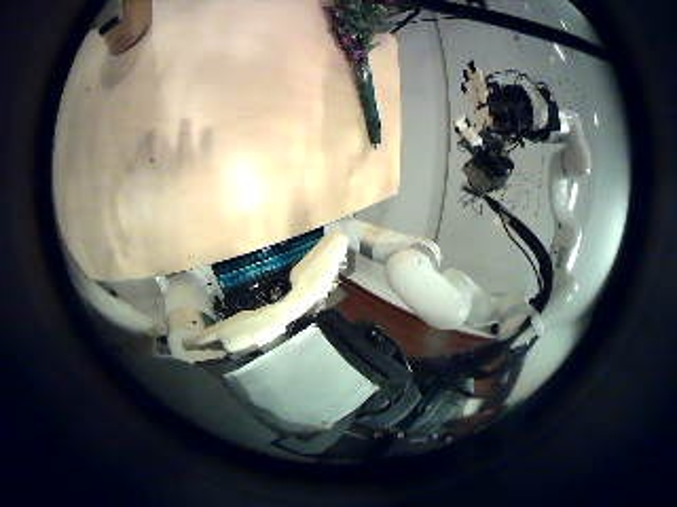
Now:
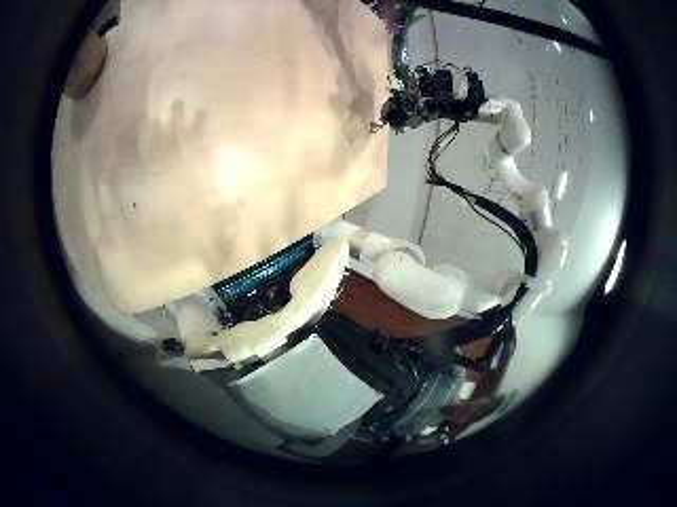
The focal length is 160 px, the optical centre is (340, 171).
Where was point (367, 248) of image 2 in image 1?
[379, 245]
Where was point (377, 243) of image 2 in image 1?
[391, 241]
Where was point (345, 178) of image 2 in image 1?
[359, 178]
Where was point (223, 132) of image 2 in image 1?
[248, 113]
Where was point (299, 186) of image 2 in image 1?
[313, 178]
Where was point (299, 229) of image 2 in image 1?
[309, 222]
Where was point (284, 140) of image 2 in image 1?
[303, 130]
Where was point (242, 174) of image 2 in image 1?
[261, 155]
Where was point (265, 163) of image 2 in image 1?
[283, 149]
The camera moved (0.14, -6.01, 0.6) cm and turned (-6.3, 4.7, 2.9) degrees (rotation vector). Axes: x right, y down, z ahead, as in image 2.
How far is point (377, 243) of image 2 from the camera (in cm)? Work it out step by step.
In image 1: (391, 241)
Lens distortion: too large to triangulate
Depth ≈ 44.2 cm
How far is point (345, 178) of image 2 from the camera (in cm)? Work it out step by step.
In image 1: (359, 178)
Lens distortion: small
Without the rotation = (359, 178) rotated by (6.3, -4.7, -2.9) degrees = (346, 160)
Parallax in y = 160 - 178 = -18 px
Pixels from centre = 160 - 171 = -11 px
Depth = (focal length × move down - pixels from centre × move ahead) / parallax = (160 × (-6.01) - (-11) × 0.6) / (-18) = (-961.6 - (-6.6)) / (-18) = -955 / (-18) = 53.1 cm
